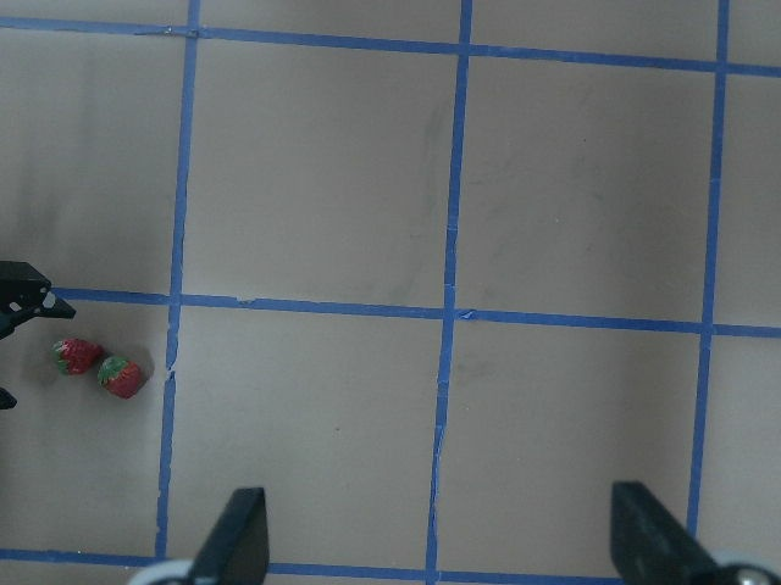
### Would moving the gripper 0.4 meters in its pointing direction leave it still before the strawberry at 75,354? (yes/no)
No.

### Is the strawberry at 75,354 leftward or rightward of the gripper?
left

